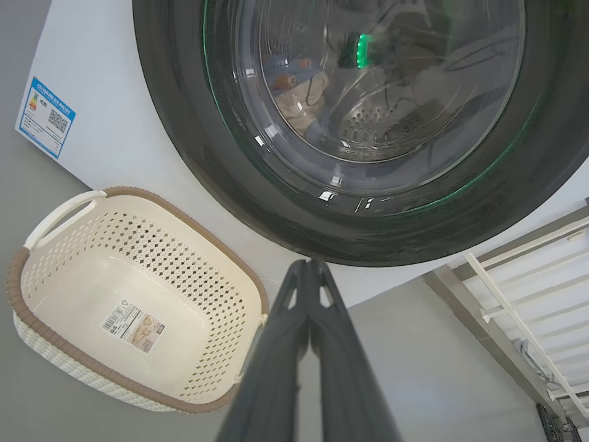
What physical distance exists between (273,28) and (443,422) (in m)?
1.11

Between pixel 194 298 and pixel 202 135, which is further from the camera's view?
pixel 194 298

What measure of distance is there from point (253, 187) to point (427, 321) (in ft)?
3.52

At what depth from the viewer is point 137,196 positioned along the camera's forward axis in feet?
1.39

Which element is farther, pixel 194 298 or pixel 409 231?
pixel 194 298

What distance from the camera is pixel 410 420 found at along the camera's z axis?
77.5 cm

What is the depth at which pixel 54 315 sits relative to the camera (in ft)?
1.33

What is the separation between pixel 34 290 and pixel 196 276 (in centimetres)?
20.5

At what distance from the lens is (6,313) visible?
0.37m

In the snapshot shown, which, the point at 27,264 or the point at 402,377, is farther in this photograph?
the point at 402,377

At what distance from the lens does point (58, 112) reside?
1.379 ft

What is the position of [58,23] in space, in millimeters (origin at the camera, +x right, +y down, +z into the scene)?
(-270, -225, 338)

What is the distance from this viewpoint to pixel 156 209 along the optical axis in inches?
17.46

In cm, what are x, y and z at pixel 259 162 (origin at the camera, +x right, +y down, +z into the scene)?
(-4.3, -7.1, 36.7)

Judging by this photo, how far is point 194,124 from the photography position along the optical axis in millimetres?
339

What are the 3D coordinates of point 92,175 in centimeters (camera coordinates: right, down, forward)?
(-31.6, -7.2, 48.1)

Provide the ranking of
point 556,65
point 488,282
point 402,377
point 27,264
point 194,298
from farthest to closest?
1. point 488,282
2. point 402,377
3. point 194,298
4. point 27,264
5. point 556,65

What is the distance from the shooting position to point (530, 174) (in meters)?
0.28

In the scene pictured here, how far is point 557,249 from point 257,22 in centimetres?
158.3

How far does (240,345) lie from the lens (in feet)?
1.45

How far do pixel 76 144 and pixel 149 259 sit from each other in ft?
0.66

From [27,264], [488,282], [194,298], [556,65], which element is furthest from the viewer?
[488,282]

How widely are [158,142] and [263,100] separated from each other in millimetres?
154
